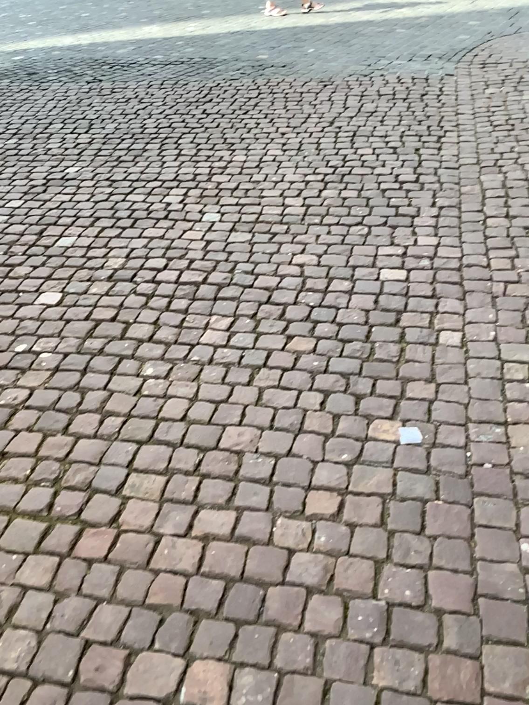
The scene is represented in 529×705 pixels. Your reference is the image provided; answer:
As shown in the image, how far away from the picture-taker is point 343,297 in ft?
9.57

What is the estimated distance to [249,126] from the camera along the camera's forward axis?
4.97 m

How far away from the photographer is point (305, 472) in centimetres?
209

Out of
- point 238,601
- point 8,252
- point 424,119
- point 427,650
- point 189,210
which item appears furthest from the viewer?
point 424,119

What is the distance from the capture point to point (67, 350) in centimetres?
270

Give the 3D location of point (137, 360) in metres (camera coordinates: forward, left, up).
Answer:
(2.61, 0.45, -0.03)

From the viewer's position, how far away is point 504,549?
1815mm

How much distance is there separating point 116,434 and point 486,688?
1251mm

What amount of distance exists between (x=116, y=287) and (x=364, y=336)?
3.54ft

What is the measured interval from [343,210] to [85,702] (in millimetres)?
2632

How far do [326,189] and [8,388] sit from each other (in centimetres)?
205

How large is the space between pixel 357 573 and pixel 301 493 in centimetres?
31

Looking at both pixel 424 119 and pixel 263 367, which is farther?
pixel 424 119

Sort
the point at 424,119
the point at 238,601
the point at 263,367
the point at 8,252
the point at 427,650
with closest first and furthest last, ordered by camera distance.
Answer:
the point at 427,650 < the point at 238,601 < the point at 263,367 < the point at 8,252 < the point at 424,119

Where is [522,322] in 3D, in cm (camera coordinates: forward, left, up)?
(265, -90, 11)

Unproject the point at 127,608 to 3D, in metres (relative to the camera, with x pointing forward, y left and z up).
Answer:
(1.74, 0.32, -0.60)

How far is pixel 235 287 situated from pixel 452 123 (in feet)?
8.03

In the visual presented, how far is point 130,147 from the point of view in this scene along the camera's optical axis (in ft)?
15.4

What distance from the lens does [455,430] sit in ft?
7.24

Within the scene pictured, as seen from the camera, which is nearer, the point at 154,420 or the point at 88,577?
the point at 88,577

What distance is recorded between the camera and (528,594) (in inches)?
66.9

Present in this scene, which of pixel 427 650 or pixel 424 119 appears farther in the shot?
pixel 424 119

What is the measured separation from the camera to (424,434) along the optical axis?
220 cm
